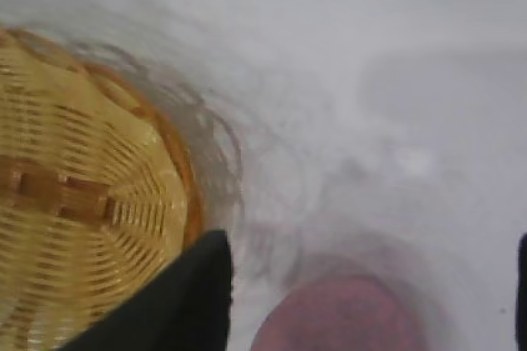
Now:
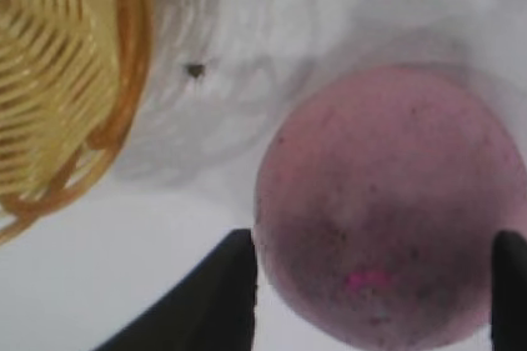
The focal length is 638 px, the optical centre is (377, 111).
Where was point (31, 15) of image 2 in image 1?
[130, 235]
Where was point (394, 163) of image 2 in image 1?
[331, 332]
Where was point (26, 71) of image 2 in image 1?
[120, 269]
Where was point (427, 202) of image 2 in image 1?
out of view
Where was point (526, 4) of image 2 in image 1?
[431, 241]
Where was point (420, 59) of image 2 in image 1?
[365, 273]
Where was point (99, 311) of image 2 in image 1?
out of view
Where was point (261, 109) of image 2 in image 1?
[261, 303]
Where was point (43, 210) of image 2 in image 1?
out of view
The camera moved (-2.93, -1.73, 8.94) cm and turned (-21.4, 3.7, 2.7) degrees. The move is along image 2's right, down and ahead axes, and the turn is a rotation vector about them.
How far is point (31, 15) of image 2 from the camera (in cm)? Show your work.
Match in image 1: (130, 235)
Lens distortion: small
Corrected for the turn = (130, 235) rotated by (21.4, -3.7, -2.7) degrees = (83, 7)
Disparity in x = 83 − 31 = 52 px
Pixels from centre = 83 − 377 = -294 px
Depth = (focal length × move right − pixels from centre × move ahead) / disparity = (638 × (-2.93) − (-294) × 8.94) / 52 = (-1869.34 − (-2628.36)) / 52 = 759.02 / 52 = 14.6 cm
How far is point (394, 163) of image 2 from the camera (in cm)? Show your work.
Match in image 1: (331, 332)
Lens distortion: small
Corrected for the turn = (331, 332) rotated by (21.4, -3.7, -2.7) degrees = (297, 89)
Disparity in x = 297 − 394 = -97 px
Pixels from centre = 297 − 377 = -80 px
Depth = (focal length × move right − pixels from centre × move ahead) / disparity = (638 × (-2.93) − (-80) × 8.94) / (-97) = (-1869.34 − (-715.2)) / (-97) = -1154.14 / (-97) = 11.9 cm
